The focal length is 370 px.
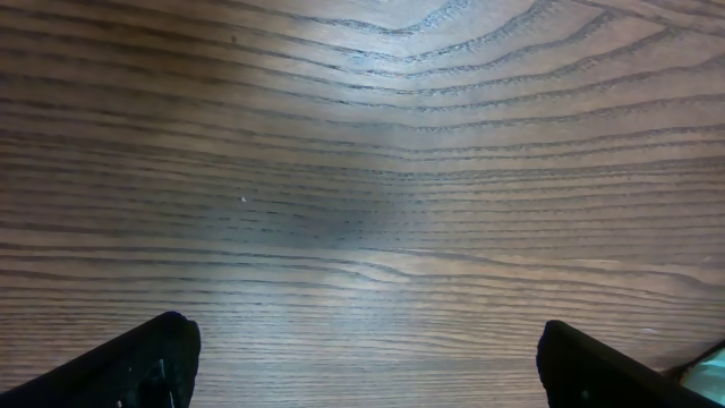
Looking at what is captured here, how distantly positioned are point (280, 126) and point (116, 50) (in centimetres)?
6.2

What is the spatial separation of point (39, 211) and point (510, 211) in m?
0.206

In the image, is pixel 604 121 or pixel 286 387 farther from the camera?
pixel 286 387

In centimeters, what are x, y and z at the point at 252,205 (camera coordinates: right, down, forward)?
(-4.8, 0.0, 15.9)

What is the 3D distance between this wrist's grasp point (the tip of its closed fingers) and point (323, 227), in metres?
0.080

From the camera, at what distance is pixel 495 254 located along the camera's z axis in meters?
0.193

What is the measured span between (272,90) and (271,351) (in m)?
0.132

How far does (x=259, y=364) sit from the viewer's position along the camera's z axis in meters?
0.195

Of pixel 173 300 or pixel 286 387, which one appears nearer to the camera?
pixel 173 300

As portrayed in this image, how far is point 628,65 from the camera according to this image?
0.164 m

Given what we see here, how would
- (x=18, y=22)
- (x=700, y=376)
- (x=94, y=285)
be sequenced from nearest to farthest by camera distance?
(x=18, y=22) → (x=94, y=285) → (x=700, y=376)

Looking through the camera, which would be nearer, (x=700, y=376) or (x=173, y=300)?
(x=173, y=300)

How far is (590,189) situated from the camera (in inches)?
7.40

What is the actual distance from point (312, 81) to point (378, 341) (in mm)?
140

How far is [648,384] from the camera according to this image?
0.204 feet

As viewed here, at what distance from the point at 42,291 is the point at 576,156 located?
25.1 centimetres

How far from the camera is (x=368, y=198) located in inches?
6.61

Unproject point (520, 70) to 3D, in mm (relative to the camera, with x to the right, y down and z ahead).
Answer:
(67, -57, 157)

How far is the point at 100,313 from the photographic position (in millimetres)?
167

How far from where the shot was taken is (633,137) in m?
0.180

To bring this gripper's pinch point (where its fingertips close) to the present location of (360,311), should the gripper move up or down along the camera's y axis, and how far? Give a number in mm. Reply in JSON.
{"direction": "down", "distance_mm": 22}

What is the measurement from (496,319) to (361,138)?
5.30 inches

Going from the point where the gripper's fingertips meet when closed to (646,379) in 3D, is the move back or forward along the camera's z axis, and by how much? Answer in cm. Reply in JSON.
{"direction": "back", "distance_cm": 3.1}

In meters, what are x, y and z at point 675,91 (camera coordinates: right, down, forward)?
(0.149, -0.054, 0.174)

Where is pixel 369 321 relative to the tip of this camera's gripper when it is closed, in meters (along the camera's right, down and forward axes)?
(0.004, 0.028, 0.101)

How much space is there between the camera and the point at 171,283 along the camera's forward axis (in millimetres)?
167

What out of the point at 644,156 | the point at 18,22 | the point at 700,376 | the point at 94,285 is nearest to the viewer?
the point at 18,22
